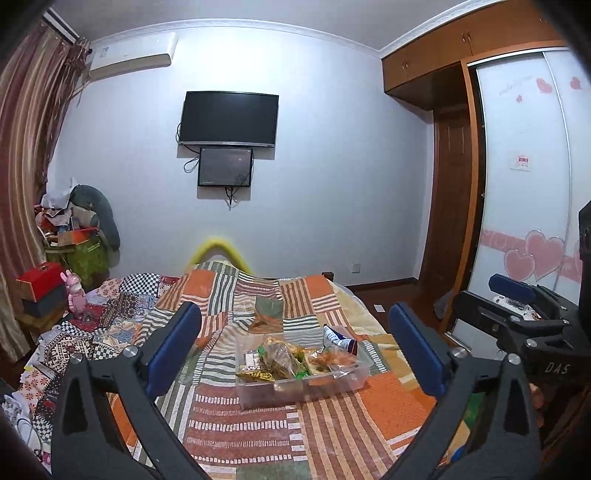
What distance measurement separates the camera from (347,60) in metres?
1.658

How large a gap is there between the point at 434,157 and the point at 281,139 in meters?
1.711

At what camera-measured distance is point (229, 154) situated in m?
1.545

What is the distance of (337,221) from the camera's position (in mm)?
1972

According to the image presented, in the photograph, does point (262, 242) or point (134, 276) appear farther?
point (262, 242)

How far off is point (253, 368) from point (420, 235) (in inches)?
97.30

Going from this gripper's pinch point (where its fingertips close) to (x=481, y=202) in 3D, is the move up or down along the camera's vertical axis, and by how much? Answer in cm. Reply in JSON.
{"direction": "up", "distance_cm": 26.5}

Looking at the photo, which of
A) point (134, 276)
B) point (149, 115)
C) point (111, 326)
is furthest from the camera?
point (149, 115)

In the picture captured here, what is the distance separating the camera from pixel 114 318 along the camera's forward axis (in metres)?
0.708

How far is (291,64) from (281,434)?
2.242m

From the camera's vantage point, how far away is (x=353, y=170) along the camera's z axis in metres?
1.911

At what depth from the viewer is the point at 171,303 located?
735 mm

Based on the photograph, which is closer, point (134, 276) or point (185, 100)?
point (134, 276)

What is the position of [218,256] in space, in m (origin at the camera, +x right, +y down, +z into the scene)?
(-0.606, 0.135, 1.729)

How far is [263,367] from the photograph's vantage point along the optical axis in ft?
1.223

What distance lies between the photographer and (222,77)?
1.429m

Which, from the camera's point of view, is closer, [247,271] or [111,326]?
[111,326]

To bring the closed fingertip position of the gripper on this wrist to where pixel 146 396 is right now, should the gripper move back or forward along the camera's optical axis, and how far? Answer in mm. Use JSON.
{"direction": "back", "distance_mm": 87}

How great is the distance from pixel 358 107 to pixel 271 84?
81.6cm

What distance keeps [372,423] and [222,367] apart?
0.337m

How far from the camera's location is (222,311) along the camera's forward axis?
0.748 metres

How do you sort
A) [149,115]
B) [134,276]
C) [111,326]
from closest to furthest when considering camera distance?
[111,326] → [134,276] → [149,115]

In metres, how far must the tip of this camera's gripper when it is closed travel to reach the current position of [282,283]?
0.937

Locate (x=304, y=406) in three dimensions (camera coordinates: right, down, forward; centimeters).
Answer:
(1.6, 30.8, 33.4)

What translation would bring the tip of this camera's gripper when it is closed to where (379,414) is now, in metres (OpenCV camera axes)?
(0.153, 0.282, 0.167)

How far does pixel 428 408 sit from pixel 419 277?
2.402 meters

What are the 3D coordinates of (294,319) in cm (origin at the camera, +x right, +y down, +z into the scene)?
(-0.3, 28.9, 78.1)
